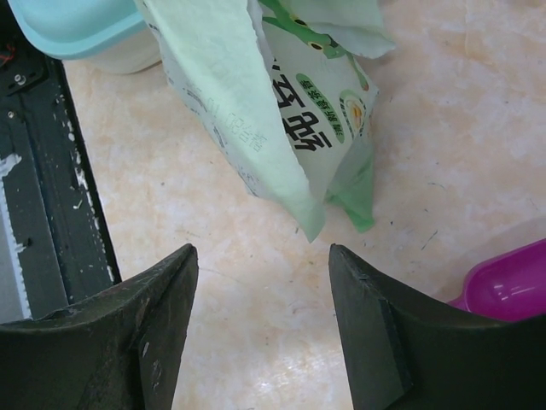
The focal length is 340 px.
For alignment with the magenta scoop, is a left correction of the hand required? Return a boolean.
False

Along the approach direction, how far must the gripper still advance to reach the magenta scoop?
~5.1 centimeters

